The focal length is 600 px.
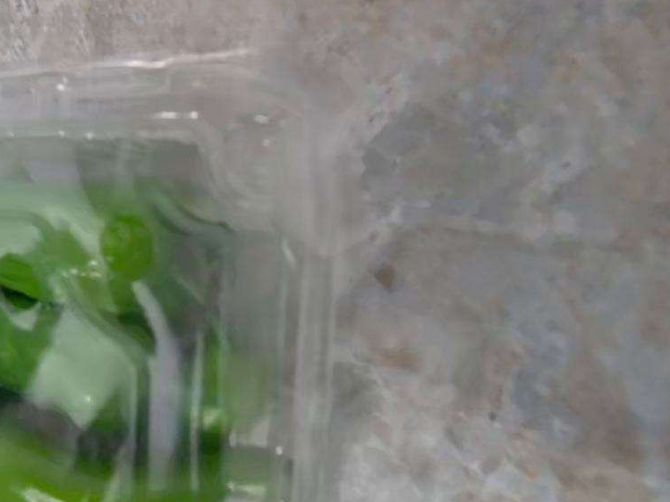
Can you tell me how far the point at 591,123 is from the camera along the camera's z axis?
0.136 m

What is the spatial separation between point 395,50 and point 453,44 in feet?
0.036

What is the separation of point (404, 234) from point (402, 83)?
3.0cm

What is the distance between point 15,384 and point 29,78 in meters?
0.083

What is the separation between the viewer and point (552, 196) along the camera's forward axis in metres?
0.137

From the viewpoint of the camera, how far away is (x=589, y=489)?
0.455 ft

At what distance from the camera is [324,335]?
146 mm

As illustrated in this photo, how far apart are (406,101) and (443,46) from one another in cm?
1.2

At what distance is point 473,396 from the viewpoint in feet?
0.464

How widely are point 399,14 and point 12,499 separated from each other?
0.432ft

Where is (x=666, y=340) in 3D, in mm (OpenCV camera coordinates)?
(58, 16, 135)

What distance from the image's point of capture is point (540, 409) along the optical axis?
14.0cm

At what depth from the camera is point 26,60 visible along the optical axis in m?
0.157

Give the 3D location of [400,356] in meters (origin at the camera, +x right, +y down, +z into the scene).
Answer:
(0.013, 0.022, 0.144)

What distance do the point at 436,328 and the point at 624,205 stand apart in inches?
1.57

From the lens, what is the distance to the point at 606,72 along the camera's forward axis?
0.135m

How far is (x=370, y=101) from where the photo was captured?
0.142 m

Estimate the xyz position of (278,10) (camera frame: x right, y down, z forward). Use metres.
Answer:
(-0.014, -0.052, 0.144)
